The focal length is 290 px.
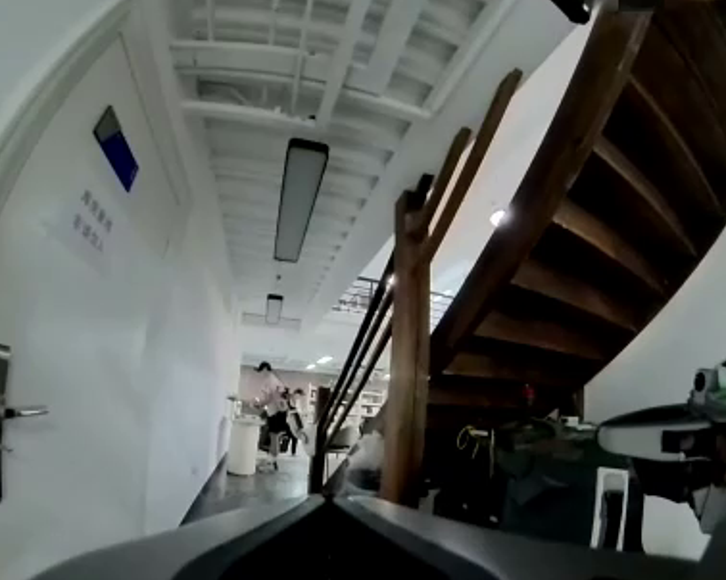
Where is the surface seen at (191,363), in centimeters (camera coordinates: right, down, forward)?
(-117.9, 47.4, 171.8)

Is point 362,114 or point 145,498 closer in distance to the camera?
point 145,498

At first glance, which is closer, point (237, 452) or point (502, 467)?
point (502, 467)

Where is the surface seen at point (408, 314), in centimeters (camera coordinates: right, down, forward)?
(22.5, 11.5, 144.5)

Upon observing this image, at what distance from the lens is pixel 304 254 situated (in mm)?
2856

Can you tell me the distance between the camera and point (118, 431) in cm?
73.0

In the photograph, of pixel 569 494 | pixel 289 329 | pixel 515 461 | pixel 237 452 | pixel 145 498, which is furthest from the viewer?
pixel 289 329

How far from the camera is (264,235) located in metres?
2.519

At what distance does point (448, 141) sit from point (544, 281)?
763 millimetres

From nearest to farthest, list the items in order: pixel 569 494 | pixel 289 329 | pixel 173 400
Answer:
pixel 569 494
pixel 173 400
pixel 289 329

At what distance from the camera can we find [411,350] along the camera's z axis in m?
1.377

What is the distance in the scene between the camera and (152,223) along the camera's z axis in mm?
1006

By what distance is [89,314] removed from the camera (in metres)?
0.613

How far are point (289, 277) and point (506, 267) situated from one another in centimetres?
267.0

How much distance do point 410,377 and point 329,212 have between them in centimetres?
144.8

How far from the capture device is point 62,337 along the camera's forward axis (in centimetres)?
49.1

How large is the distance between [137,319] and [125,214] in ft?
1.355

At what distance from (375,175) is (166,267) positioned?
4.472ft

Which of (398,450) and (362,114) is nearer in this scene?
(398,450)

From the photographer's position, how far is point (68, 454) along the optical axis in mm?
447

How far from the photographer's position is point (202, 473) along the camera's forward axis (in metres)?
2.079

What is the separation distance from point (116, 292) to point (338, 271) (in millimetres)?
2262

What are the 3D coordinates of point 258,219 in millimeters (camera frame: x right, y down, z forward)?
(-844, -604, 2322)
